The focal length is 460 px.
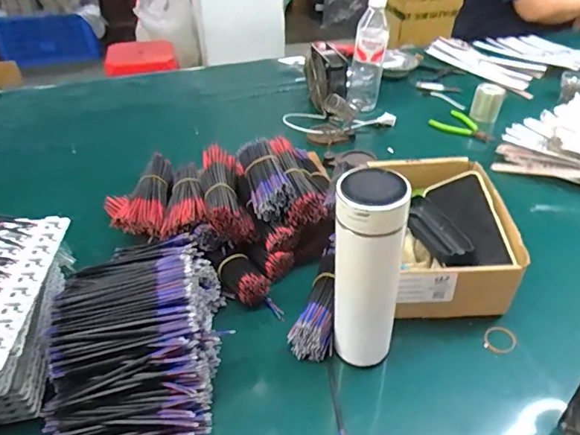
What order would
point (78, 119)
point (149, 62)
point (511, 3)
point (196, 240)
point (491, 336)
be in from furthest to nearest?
point (149, 62), point (511, 3), point (78, 119), point (196, 240), point (491, 336)

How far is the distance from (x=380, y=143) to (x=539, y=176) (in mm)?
281

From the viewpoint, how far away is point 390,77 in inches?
42.06

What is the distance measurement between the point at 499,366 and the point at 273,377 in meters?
0.25

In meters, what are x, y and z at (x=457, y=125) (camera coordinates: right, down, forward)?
(0.344, -0.188, 0.945)

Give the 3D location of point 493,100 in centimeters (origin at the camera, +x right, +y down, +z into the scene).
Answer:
(41.0, -23.6, 92.6)

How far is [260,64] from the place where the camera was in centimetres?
111.5

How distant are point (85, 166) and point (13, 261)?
0.44 meters

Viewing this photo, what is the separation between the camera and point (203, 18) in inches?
76.31

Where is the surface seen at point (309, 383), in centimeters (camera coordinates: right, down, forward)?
(2.1, 17.8, 49.9)

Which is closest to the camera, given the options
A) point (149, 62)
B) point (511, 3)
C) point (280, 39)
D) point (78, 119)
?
point (78, 119)

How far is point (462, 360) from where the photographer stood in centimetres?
52.2

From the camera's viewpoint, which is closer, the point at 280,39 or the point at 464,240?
the point at 464,240

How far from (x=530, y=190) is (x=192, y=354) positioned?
2.009 ft

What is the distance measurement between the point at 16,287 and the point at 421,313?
1.410 feet

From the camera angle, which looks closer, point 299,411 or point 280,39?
point 299,411

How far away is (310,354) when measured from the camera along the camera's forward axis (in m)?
0.52

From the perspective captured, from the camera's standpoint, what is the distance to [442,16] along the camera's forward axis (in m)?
2.13

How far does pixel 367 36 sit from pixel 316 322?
590 millimetres

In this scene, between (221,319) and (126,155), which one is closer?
(221,319)

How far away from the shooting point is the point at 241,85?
1.08m

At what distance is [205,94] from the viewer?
1.03 metres

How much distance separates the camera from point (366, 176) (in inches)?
15.94
